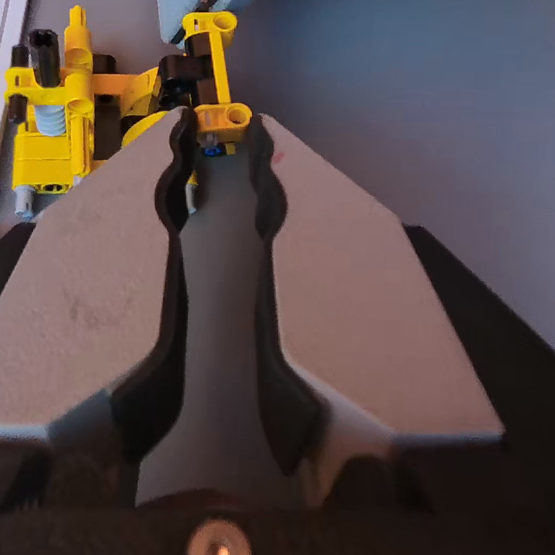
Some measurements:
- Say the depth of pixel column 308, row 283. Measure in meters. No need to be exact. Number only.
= 0.09
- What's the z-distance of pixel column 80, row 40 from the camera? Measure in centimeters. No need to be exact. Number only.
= 14
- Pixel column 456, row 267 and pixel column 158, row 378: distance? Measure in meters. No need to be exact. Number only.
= 0.05
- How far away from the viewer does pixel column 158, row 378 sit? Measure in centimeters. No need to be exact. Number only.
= 7
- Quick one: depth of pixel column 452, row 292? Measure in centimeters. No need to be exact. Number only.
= 9
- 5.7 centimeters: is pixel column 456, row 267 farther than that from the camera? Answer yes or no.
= Yes
